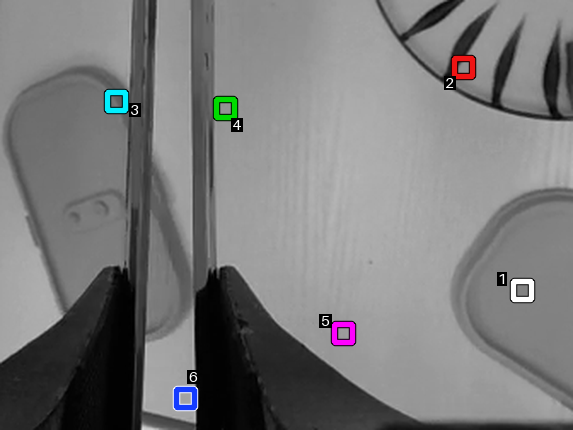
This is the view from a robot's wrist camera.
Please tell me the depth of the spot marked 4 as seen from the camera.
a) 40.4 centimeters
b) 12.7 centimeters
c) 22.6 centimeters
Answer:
a)
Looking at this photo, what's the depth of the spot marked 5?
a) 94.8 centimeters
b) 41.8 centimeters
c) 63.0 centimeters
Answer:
b)
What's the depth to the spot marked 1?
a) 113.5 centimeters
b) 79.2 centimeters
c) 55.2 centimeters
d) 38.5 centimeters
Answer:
d)
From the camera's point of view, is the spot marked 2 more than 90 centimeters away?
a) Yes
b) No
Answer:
b)
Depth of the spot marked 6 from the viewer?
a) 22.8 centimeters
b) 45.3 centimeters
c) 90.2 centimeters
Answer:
b)
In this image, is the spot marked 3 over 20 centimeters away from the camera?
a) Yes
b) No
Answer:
a)
